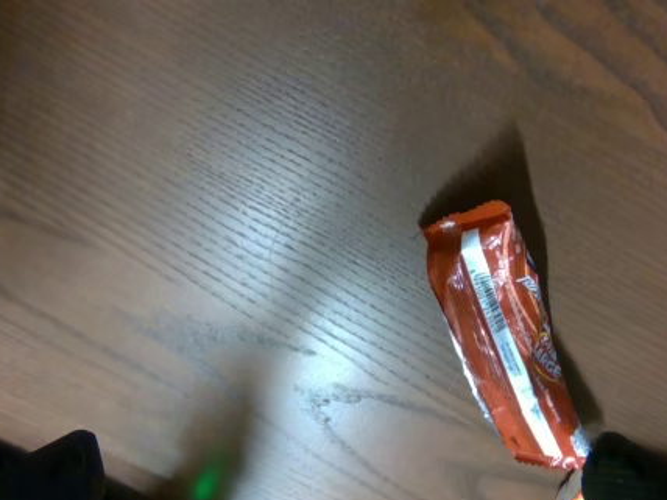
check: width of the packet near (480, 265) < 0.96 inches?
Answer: Nope
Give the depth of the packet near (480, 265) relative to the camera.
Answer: 9.2 inches
